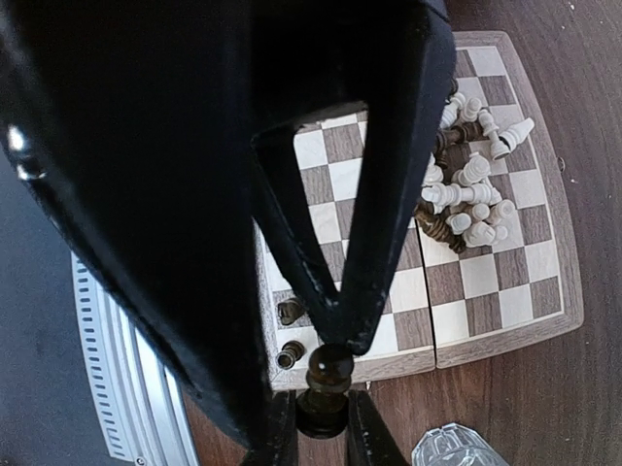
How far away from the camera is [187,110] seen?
25 millimetres

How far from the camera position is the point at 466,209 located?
0.735ft

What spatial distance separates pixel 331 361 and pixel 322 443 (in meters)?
0.247

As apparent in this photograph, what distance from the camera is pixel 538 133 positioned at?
23.7cm

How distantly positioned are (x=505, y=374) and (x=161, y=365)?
326mm

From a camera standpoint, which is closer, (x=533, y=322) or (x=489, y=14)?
(x=533, y=322)

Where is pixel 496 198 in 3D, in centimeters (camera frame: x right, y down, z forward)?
(13.5, -2.4, 22.1)

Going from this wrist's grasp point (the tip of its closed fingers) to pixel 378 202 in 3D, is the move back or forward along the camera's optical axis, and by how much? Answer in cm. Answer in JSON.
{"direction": "back", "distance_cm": 2.8}

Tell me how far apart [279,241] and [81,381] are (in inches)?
14.98

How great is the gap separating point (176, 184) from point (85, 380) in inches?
16.20

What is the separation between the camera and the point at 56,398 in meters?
0.296

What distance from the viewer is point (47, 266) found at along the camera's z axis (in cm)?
31.3

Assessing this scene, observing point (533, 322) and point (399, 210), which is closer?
point (399, 210)

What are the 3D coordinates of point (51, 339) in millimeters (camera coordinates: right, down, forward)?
(-331, 136, 304)

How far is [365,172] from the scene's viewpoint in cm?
6.5

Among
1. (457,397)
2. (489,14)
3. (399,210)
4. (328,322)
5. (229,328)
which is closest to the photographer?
(229,328)

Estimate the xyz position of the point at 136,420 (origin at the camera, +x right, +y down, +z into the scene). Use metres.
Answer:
(-0.195, 0.207, 0.280)

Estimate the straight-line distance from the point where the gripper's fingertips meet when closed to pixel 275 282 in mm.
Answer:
167

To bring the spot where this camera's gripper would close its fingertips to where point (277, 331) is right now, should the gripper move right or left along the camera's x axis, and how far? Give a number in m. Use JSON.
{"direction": "left", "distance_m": 0.032}

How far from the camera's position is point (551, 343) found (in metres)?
0.240

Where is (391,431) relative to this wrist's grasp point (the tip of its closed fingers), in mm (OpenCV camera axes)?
(65, 125, 160)

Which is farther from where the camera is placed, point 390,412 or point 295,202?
point 390,412

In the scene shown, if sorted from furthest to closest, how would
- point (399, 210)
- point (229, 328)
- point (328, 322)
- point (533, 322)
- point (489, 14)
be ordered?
point (489, 14)
point (533, 322)
point (328, 322)
point (399, 210)
point (229, 328)

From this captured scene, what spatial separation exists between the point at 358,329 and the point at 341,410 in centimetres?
2.5

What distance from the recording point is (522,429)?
0.769 ft

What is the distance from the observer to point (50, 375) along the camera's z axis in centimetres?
30.0

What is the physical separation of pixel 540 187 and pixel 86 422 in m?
0.548
